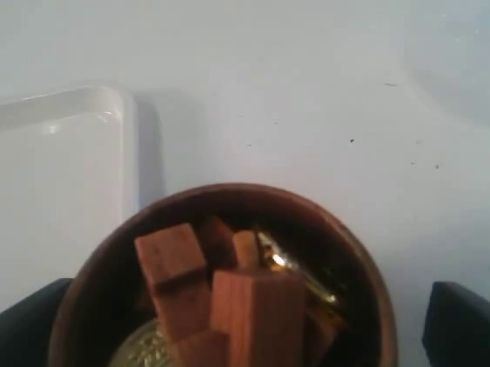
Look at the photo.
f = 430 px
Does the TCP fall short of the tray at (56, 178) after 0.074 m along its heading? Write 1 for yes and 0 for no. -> 1
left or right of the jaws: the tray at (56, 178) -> left
